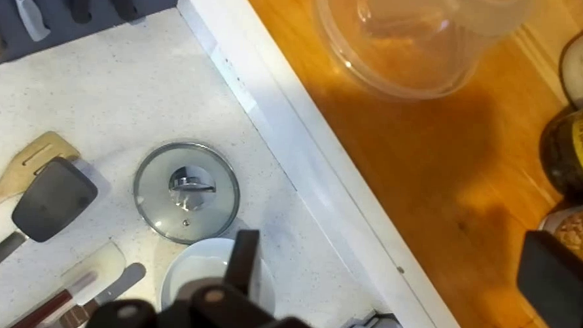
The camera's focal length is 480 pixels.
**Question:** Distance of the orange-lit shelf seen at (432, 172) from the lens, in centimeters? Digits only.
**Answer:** 28.8

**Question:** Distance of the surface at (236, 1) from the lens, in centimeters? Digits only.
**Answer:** 27.8

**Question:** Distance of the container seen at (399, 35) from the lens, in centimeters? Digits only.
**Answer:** 26.8

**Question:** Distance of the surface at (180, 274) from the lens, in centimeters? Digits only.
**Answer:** 72.5

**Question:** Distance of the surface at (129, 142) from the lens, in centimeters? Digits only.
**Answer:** 78.9

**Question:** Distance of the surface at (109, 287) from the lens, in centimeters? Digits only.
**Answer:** 69.7

